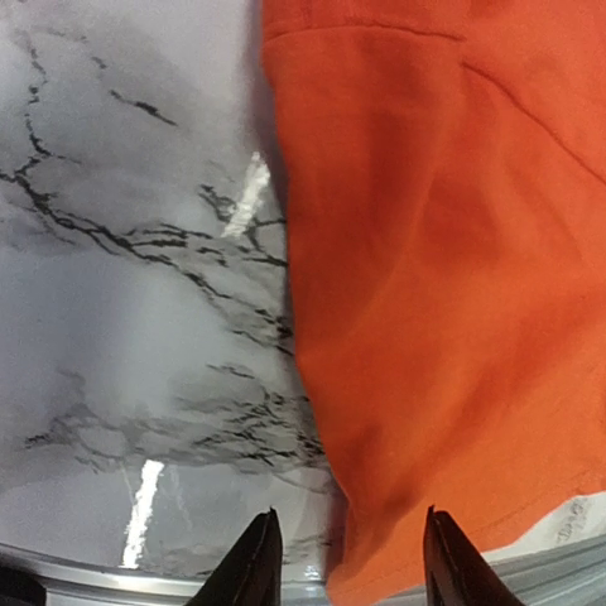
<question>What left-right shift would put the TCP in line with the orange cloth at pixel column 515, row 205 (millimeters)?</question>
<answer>It's 41 mm right.</answer>
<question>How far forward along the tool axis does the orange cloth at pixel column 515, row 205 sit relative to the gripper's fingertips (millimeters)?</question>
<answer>Something like 39 mm.</answer>
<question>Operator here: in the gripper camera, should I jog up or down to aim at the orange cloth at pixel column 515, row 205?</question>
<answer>It has to go up to point at the orange cloth at pixel column 515, row 205.</answer>
